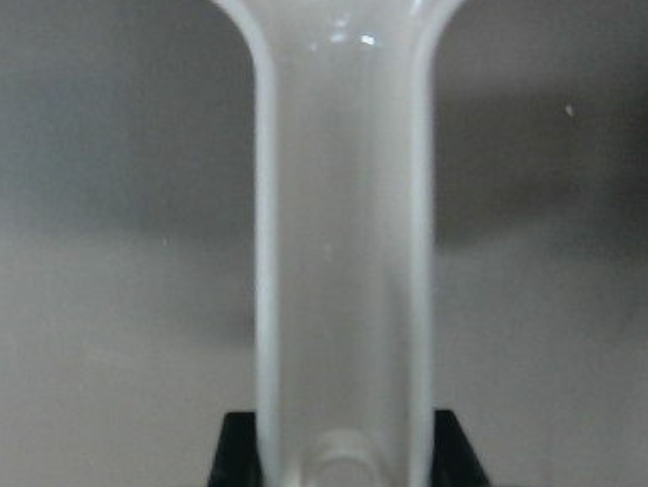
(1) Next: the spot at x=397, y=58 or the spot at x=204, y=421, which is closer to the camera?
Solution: spot at x=397, y=58
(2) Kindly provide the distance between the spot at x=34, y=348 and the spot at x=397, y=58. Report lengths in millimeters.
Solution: 150
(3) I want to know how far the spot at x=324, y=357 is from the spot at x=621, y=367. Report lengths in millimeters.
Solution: 107
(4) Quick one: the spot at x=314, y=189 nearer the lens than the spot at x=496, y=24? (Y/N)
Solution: Y
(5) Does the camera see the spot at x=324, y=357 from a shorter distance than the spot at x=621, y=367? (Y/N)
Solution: Y
